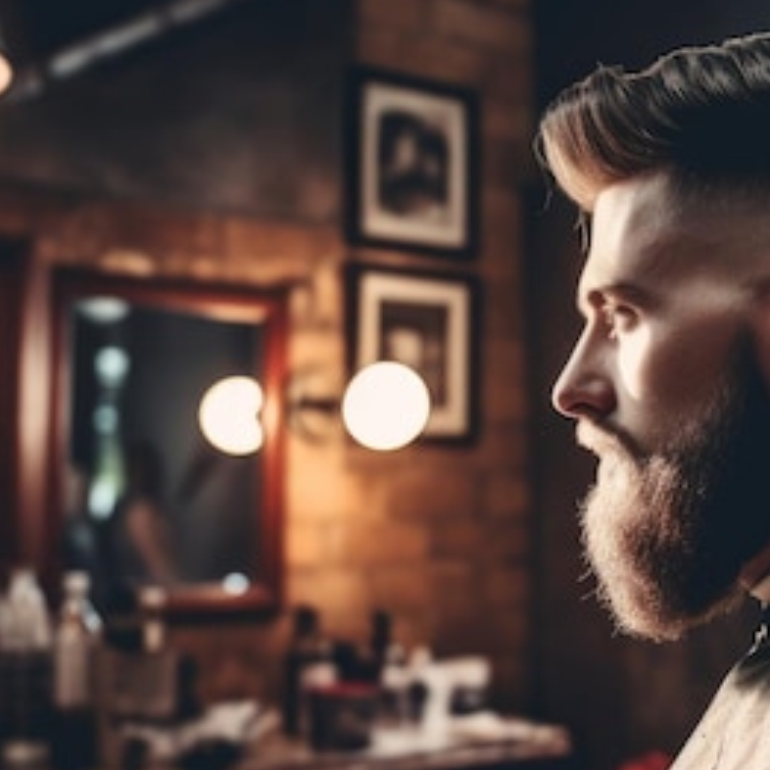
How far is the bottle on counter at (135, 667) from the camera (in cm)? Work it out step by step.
Opposite edges: (146, 587), (157, 723)
True size ≈ 29.4 cm
Apparent size = √((157 − 146)² + (723 − 587)²) = 136 px
Focal length ≈ 1300 px
Depth = focal length × true size / apparent size = 1300 × 29.4 / 136 = 281.0 cm
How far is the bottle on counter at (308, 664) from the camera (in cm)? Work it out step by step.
Opposite edges: (307, 604), (301, 734)
True size ≈ 32.7 cm
Apparent size = √((307 − 301)² + (734 − 604)²) = 130 px
Depth = focal length × true size / apparent size = 1300 × 32.7 / 130 = 327.0 cm
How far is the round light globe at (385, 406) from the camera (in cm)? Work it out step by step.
Opposite edges: (385, 361), (385, 451)
True size ≈ 22.5 cm
Apparent size = 451 − 361 = 90 px
Depth = focal length × true size / apparent size = 1300 × 22.5 / 90 = 325.0 cm
